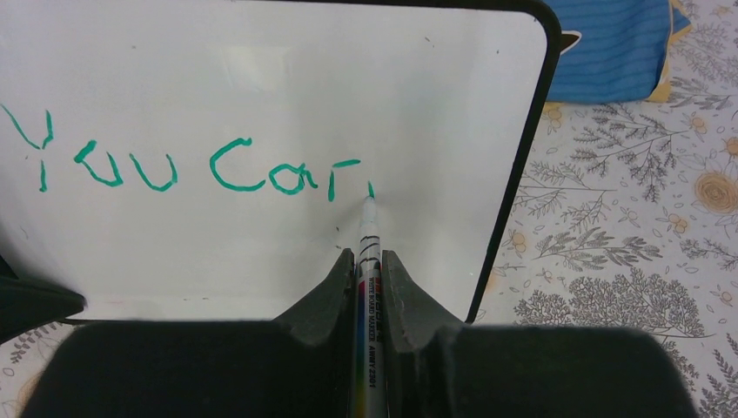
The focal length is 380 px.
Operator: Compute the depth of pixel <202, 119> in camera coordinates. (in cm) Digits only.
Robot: 16.8
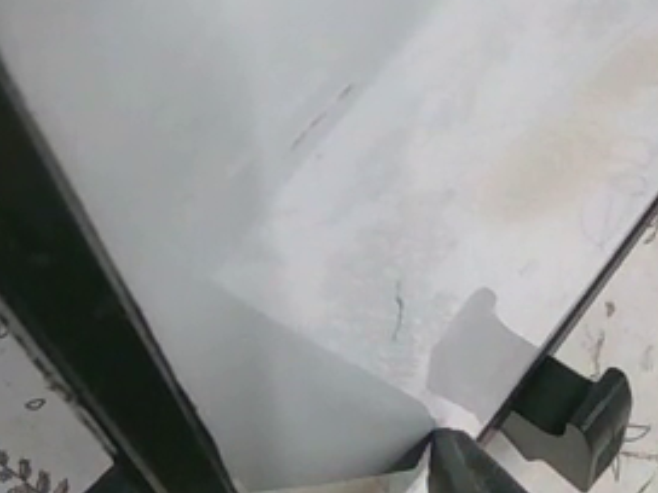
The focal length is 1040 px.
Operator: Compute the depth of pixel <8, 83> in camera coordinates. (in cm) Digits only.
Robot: 4.4
